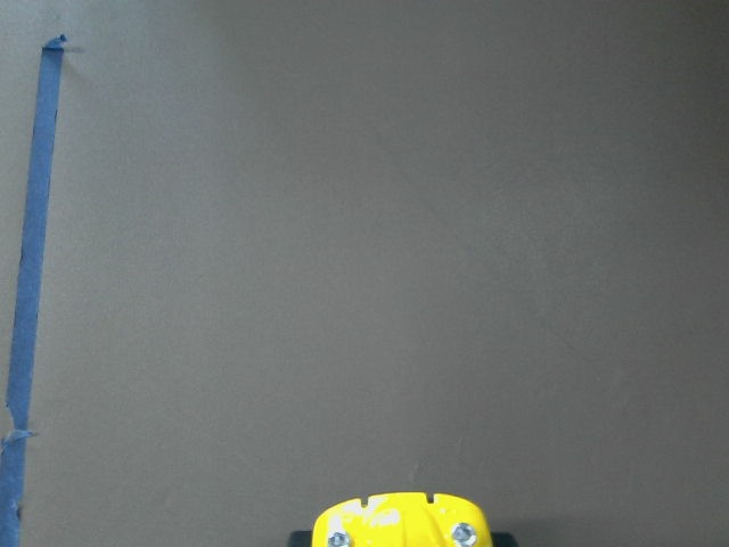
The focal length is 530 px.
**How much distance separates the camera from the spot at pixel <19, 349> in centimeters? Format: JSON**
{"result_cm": 22.6}

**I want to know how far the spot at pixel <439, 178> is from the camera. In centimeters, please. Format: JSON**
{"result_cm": 24.6}

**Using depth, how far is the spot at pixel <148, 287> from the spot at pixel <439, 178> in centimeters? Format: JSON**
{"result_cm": 13.9}

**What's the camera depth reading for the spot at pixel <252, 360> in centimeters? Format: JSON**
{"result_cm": 22.7}

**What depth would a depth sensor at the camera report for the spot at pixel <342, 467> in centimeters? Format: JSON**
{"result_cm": 21.8}

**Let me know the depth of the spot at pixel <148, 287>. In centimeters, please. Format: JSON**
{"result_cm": 23.2}

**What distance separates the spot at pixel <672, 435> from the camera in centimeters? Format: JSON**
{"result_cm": 22.3}

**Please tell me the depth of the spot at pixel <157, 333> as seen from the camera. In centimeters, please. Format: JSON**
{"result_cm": 22.8}

